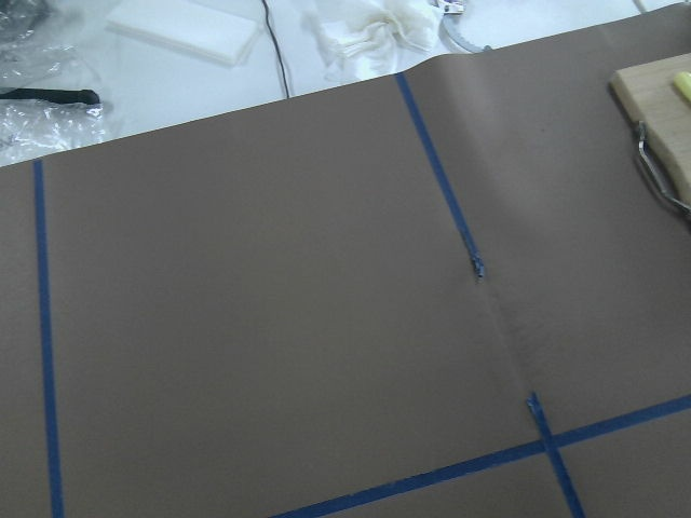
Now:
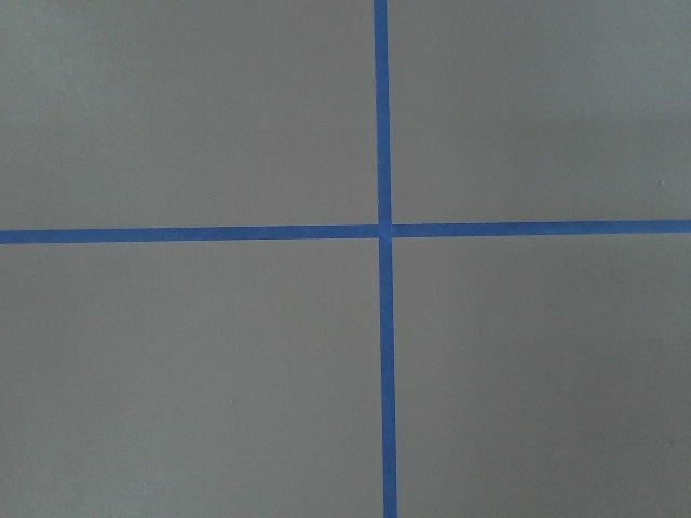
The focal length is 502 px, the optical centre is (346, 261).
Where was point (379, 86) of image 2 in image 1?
[52, 440]
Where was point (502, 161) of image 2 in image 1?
[164, 482]
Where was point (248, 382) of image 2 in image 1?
out of view
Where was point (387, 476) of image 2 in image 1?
out of view
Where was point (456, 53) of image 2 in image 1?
[115, 395]
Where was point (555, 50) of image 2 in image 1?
[198, 371]
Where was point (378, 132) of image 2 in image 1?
[52, 483]
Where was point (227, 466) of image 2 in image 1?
out of view
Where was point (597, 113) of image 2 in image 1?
[241, 417]
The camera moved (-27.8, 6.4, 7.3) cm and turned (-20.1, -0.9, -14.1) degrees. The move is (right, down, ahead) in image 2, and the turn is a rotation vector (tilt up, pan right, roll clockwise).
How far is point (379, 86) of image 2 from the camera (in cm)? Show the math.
In image 1: (52, 440)
Lens distortion: small
With the camera's turn undone = (52, 440) rotated by (20.1, 0.9, 14.1) degrees = (60, 186)
Parallax in x = 60 - 379 = -319 px
Pixels from centre = 60 - 346 = -286 px
Depth = (focal length × move right - pixels from centre × move ahead) / parallax = (502 × (-27.8) - (-286) × 7.3) / (-319) = (-13955.6 - (-2087.8)) / (-319) = -11867.8 / (-319) = 37.2 cm
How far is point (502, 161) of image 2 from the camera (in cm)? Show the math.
In image 1: (164, 482)
Lens distortion: small
With the camera's turn undone = (164, 482) rotated by (20.1, 0.9, 14.1) degrees = (161, 249)
Parallax in x = 161 - 502 = -341 px
Pixels from centre = 161 - 346 = -185 px
Depth = (focal length × move right - pixels from centre × move ahead) / parallax = (502 × (-27.8) - (-185) × 7.3) / (-341) = (-13955.6 - (-1350.5)) / (-341) = -12605.1 / (-341) = 37.0 cm
